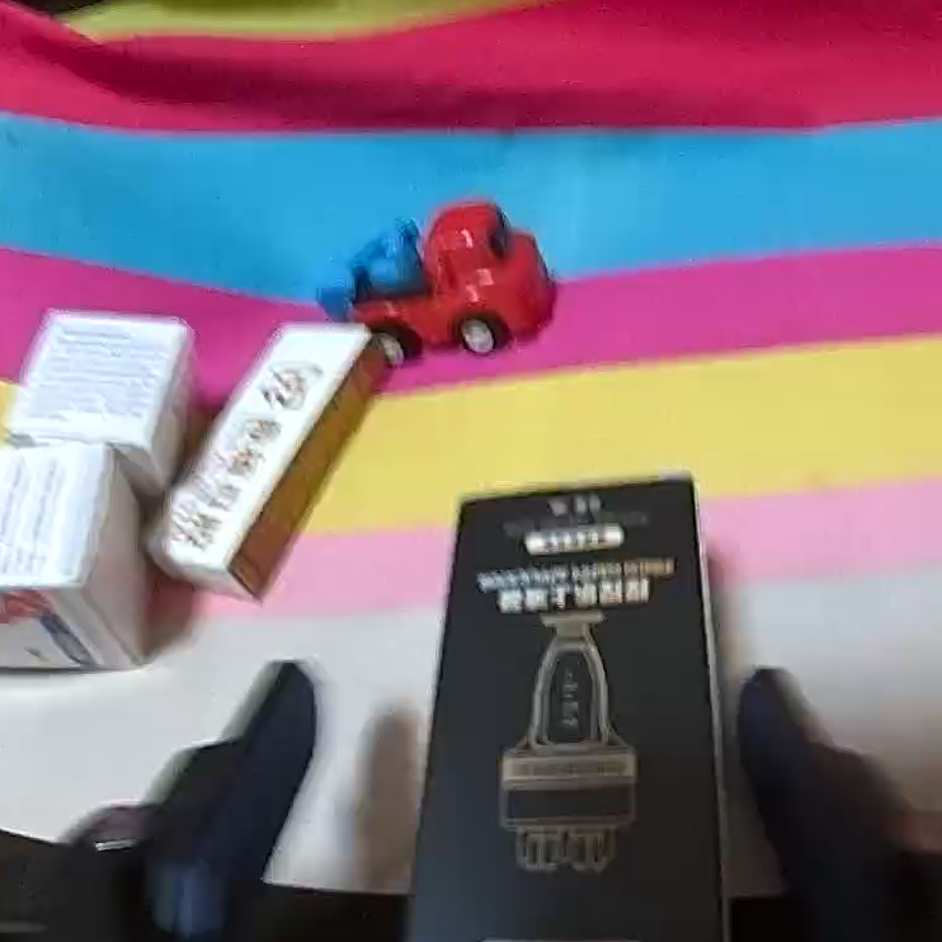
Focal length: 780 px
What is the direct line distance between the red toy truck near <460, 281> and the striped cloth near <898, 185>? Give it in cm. Roughly 13.2cm in a straight line.
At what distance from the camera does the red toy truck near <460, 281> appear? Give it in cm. 18.6cm, roughly.
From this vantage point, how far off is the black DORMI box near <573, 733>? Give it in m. Looks like 0.103m.
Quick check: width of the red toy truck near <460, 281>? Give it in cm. Something like 4.8cm.
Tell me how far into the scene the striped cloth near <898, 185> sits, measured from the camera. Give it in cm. Looks like 20.0cm.
